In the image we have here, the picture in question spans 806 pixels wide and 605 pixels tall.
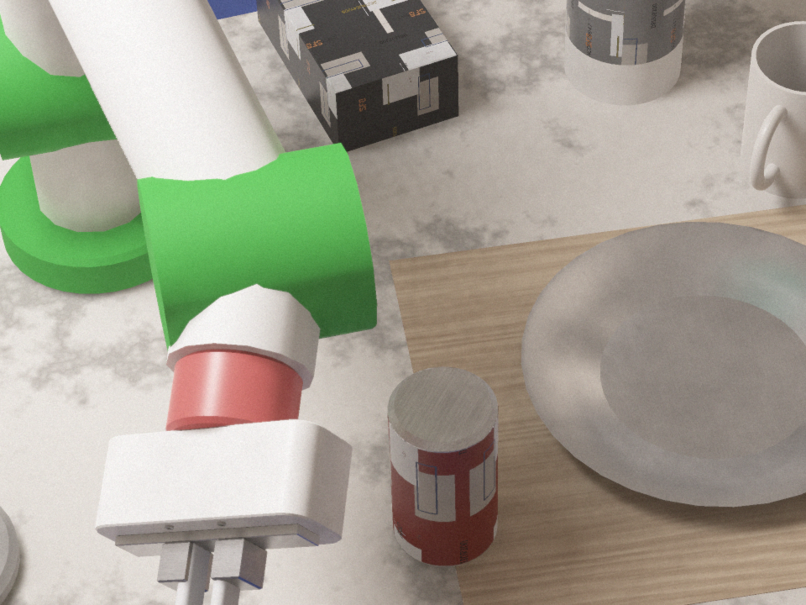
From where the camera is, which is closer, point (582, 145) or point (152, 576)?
point (152, 576)

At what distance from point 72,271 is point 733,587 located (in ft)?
1.644

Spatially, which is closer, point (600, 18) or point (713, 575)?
point (713, 575)

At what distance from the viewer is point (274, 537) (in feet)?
3.989

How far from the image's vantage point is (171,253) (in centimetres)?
124.9

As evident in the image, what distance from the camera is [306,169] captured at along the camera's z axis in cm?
127.8

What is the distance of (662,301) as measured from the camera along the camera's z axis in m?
1.590

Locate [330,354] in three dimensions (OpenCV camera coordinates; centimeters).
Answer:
(-4.9, 3.5, 157.2)

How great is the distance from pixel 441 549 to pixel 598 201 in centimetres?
34.4

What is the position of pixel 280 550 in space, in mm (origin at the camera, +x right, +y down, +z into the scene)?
(-77, 156, 1461)

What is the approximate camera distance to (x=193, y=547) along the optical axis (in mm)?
1241

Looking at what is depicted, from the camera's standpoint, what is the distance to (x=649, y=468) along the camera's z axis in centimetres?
148.1

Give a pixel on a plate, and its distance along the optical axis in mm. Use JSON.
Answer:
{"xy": [678, 362], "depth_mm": 1552}

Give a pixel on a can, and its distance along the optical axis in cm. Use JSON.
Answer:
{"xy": [443, 465], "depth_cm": 136.9}

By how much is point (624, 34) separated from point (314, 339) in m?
0.500

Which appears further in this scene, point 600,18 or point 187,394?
point 600,18

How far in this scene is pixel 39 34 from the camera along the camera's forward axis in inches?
57.74

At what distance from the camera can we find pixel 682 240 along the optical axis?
1.608 m

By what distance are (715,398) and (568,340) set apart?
4.17 inches
